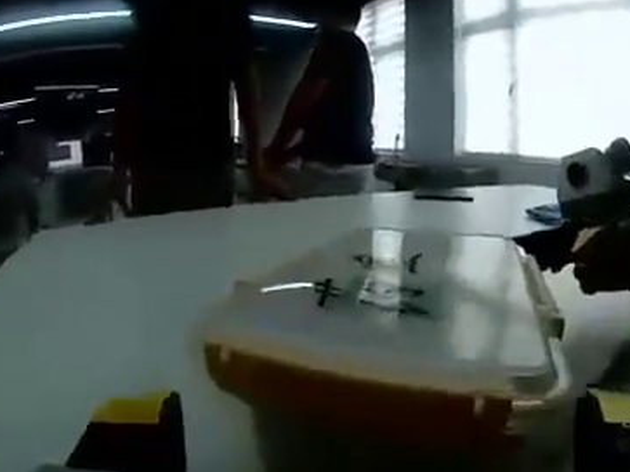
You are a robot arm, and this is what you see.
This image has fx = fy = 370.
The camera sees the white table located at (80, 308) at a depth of 38 centimeters.
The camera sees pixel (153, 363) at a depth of 28 centimeters.
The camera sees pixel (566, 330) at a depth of 28 centimeters.
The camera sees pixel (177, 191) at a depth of 115 centimeters.
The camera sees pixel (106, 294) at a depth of 43 centimeters.
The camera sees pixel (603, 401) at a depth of 7 centimeters.
